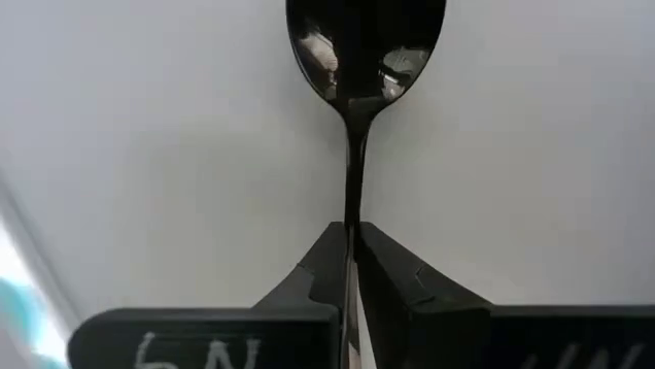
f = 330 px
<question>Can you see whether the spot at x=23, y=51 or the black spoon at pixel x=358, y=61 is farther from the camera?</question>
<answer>the spot at x=23, y=51</answer>
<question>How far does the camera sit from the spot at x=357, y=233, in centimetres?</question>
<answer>approximately 9.8 cm</answer>
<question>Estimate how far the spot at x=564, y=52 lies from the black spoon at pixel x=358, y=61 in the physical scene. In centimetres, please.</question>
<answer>approximately 6.2 cm</answer>
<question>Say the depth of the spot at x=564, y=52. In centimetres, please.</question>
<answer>approximately 9.5 cm</answer>
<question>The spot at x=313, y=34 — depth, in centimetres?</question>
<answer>approximately 8.1 cm</answer>
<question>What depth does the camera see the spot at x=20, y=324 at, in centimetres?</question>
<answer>approximately 12.8 cm</answer>
